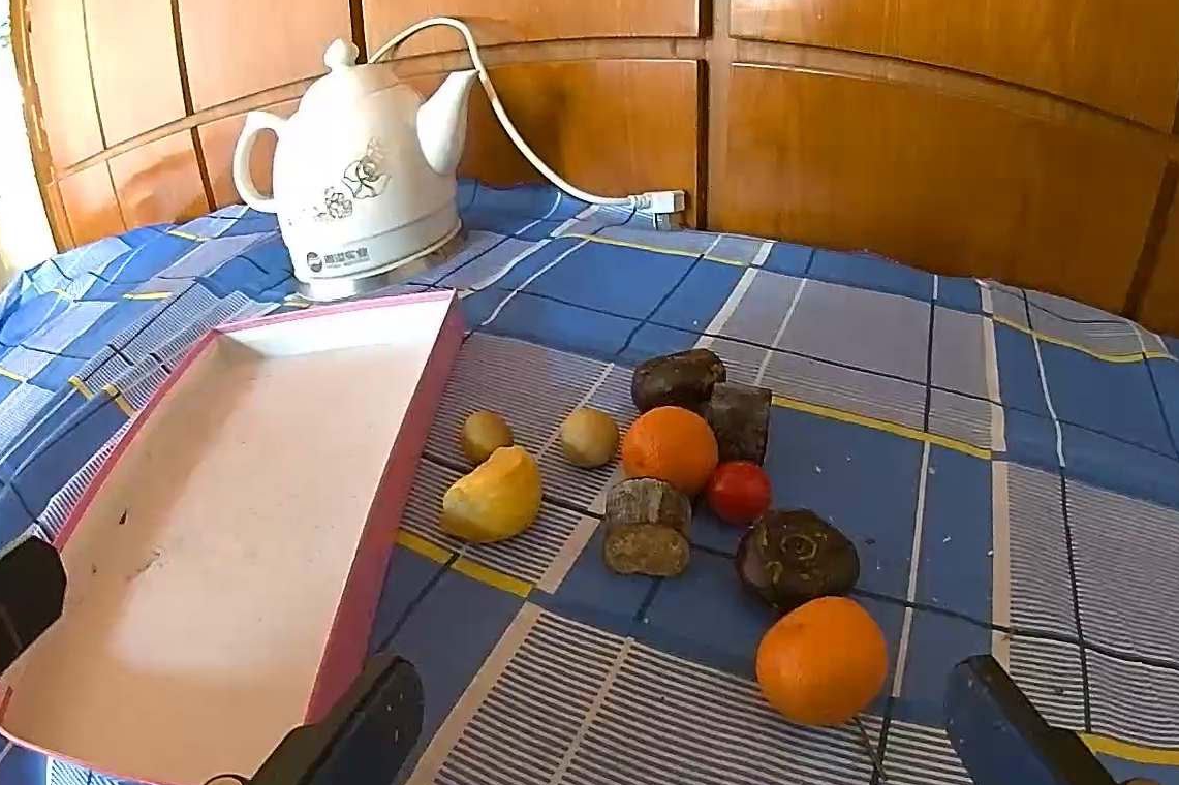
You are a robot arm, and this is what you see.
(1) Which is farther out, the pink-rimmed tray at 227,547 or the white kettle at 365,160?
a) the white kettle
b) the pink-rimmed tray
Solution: a
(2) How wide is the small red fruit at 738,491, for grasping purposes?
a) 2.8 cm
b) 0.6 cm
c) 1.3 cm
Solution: a
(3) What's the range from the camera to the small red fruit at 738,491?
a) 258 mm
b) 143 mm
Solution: a
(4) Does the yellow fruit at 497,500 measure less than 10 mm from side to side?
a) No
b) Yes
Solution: a
